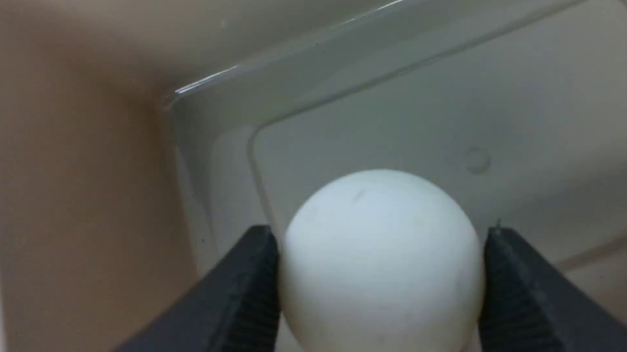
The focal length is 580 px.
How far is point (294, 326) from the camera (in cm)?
10.4
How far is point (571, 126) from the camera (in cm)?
23.6
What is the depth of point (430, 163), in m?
0.24
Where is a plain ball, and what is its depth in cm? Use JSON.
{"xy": [382, 268], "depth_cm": 9.9}
